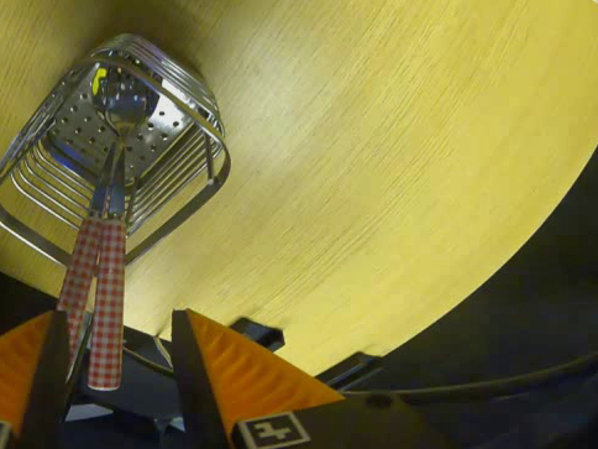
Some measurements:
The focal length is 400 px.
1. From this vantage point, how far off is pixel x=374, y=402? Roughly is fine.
87 mm.
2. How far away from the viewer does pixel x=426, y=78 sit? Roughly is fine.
252 mm.
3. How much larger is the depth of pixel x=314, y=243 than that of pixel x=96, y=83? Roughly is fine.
128 mm.
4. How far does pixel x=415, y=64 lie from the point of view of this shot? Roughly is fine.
244 mm.
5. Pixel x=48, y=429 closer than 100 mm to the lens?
Yes.
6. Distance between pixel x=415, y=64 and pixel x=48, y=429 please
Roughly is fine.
276 mm.
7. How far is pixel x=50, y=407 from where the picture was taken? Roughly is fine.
74 mm.
